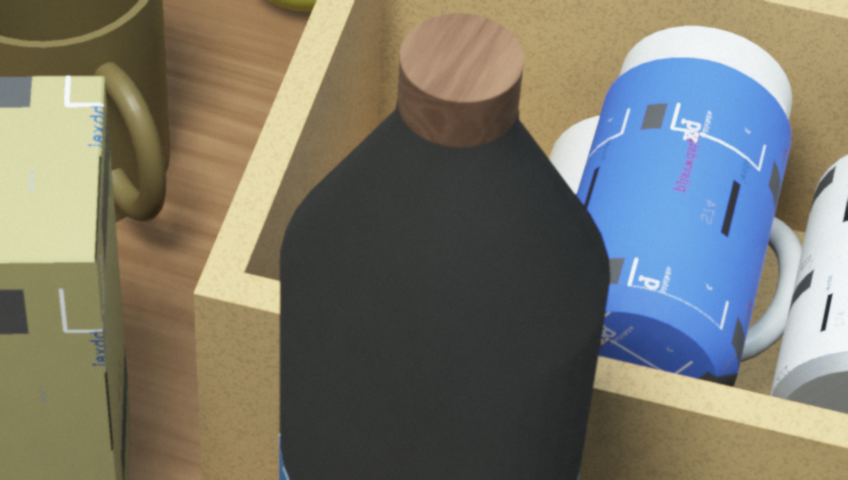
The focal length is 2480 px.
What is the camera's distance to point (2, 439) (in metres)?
0.788

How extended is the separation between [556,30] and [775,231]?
4.37 inches

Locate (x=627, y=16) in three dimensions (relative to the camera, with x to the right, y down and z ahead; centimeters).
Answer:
(7.5, -8.2, 91.4)

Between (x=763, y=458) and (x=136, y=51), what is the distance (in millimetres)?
284

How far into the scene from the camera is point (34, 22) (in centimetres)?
98.3

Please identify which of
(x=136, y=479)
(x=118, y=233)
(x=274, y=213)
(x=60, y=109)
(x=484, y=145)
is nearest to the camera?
(x=484, y=145)

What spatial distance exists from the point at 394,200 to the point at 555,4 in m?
0.318

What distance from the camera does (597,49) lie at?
3.053 feet

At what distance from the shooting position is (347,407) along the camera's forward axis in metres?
0.646

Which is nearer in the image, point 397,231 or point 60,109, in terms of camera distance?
point 397,231

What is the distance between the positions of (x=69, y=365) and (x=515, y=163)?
0.204 meters

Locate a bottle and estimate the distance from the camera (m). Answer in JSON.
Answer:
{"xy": [441, 286], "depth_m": 0.619}

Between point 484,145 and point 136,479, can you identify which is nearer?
point 484,145

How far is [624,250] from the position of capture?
0.793 meters

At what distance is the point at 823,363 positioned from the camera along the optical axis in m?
0.809

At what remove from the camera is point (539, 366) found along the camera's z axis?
634 millimetres

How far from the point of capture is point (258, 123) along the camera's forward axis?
1.004 m

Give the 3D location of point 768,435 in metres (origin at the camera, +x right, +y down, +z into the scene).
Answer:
(0.107, 0.061, 0.770)
